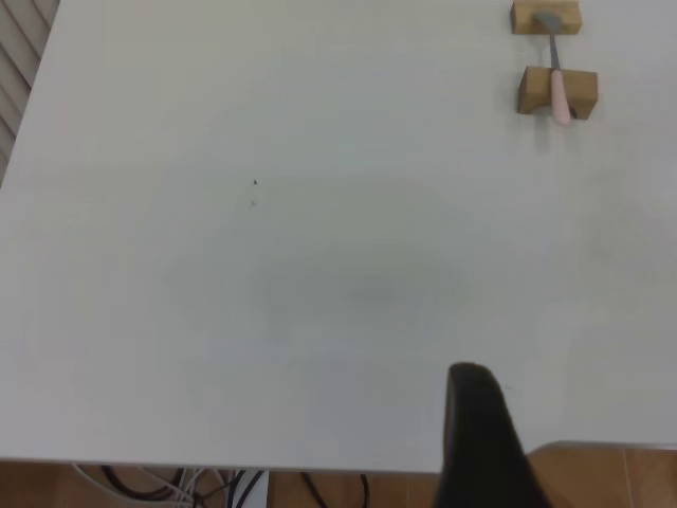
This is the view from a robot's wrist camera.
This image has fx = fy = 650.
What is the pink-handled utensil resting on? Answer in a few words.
Two wooden blocks
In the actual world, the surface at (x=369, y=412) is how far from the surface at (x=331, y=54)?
~342 mm.
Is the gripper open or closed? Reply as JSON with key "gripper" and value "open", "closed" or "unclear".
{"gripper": "unclear"}
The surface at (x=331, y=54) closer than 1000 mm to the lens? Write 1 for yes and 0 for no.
1
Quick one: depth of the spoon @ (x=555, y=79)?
~550 mm.
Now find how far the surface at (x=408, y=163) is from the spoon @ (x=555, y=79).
~140 mm.
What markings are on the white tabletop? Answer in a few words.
A few small dark specks
